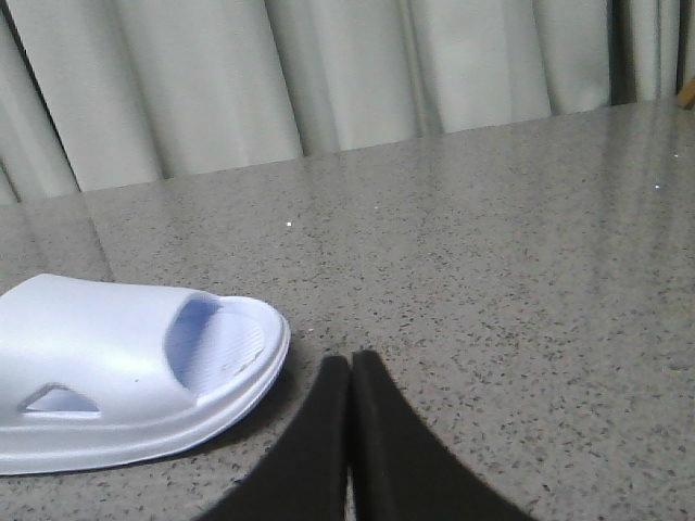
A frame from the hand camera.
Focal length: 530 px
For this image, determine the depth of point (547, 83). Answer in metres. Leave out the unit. 0.626
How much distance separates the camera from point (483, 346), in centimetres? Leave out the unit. 25.6
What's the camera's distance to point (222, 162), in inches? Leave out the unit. 25.2
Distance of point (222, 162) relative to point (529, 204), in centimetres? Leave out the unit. 38.1
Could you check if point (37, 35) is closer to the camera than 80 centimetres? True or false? true
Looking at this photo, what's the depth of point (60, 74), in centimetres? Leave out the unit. 57.5
